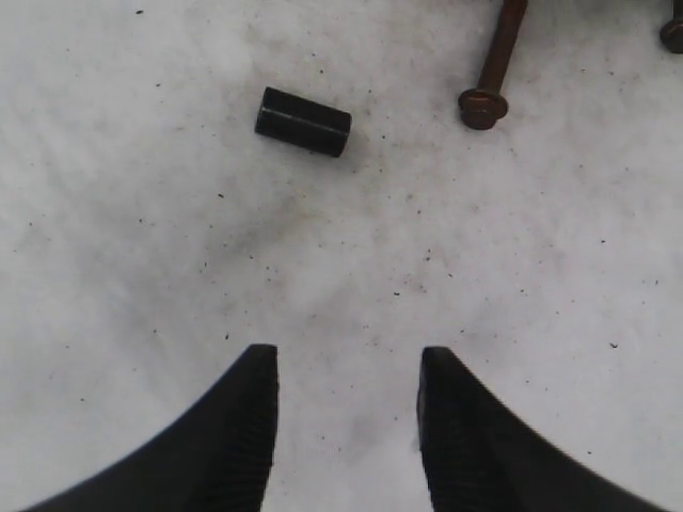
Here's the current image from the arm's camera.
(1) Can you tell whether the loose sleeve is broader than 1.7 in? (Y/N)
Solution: N
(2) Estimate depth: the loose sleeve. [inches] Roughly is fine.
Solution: Around 8 in
